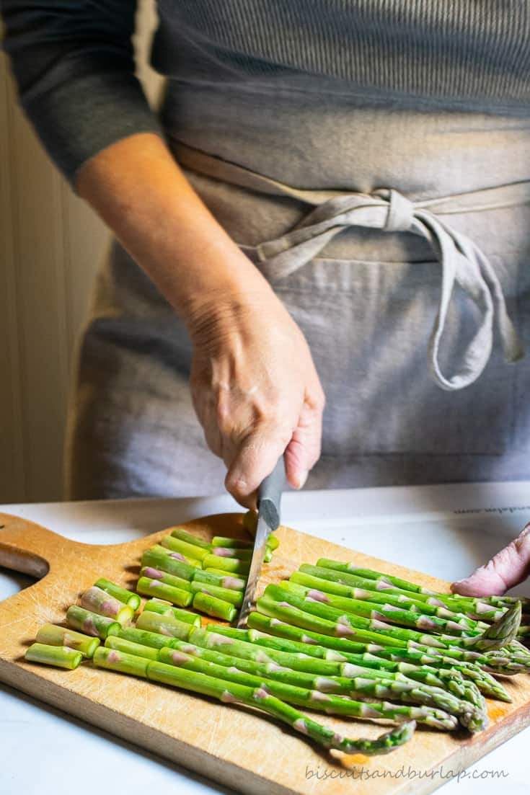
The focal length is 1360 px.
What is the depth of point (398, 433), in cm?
109.9
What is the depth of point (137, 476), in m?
1.093
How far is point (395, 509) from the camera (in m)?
0.982
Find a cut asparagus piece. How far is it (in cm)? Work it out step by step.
Location: (301, 692)
Endpoints: (159, 656), (452, 727)
Span in the image = √((452 - 159)² + (727 - 656)²) = 301 px
True span ≈ 15.8 cm
Distance from the camera = focal length × true span / span in the image = 1360 × 15.8 / 301 = 71.4 cm
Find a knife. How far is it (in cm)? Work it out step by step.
Location: (262, 532)
Endpoints: (242, 627), (282, 455)
Span in the image = √((282 - 242)² + (627 - 455)²) = 177 px
True span ≈ 11.0 cm
Distance from the camera = focal length × true span / span in the image = 1360 × 11.0 / 177 = 84.5 cm
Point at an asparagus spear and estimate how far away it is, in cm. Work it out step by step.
Location: (254, 700)
Endpoints: (97, 655), (405, 741)
Span in the image = √((405 - 97)² + (741 - 655)²) = 320 px
True span ≈ 16.7 cm
Distance from the camera = focal length × true span / span in the image = 1360 × 16.7 / 320 = 71.0 cm
